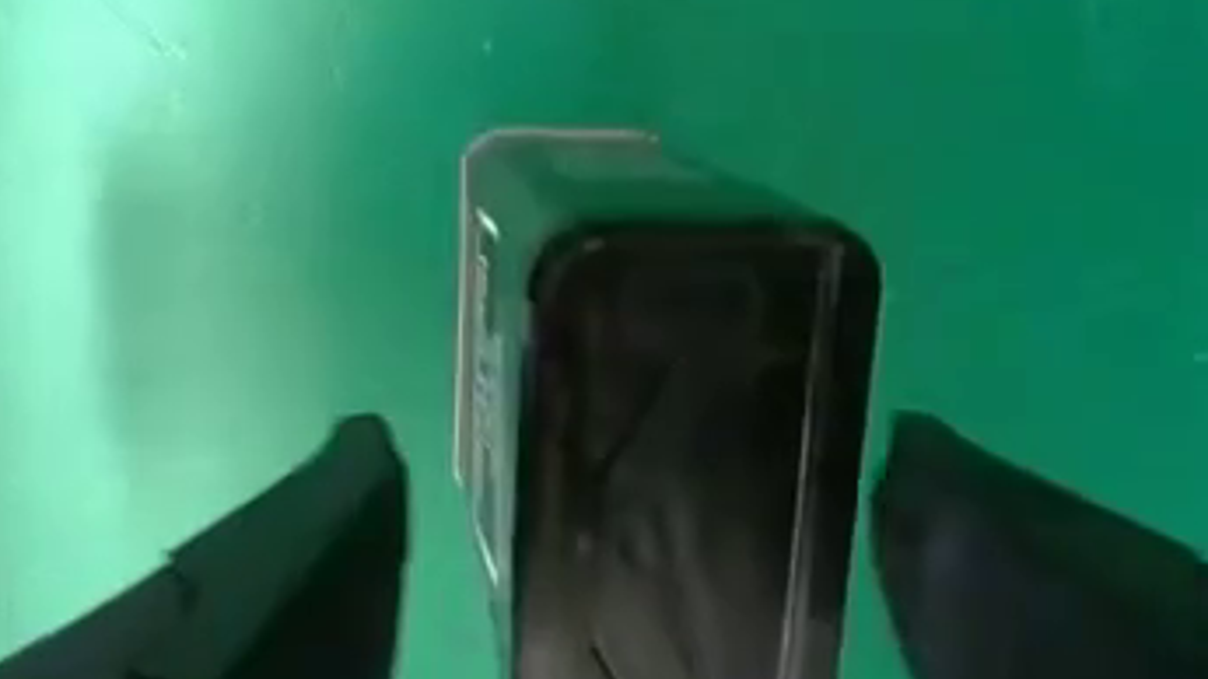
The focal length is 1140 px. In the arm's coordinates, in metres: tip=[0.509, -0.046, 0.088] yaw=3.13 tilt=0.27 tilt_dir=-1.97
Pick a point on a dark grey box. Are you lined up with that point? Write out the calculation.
Dark grey box: at (667, 463)
Going straight down, the gripper lands at: (637, 477)
Gap right in the image ≈ -0.002 m
Gap up in the image ≈ 0.007 m
Image right, in the arm's axes = (cos(yaw), sin(yaw)) = (cos(3.13), sin(3.13)) = (-1.000, 0.012)
Image up, in the arm's axes = (-sin(yaw), cos(yaw)) = (-0.012, -1.000)
Move = gap right × image right + gap up × image up = -0.002 × (-1.000, 0.012) + 0.007 × (-0.012, -1.000) = (0.002, -0.007) m
New position = tip + move = (0.509, -0.046) + (0.002, -0.007) = (0.511, -0.053) m
Distance to move = √(0.002² + (-0.007)²) = 0.007 m
Lined up (within 0.02 m)? 0.007 < 0.02, so yes
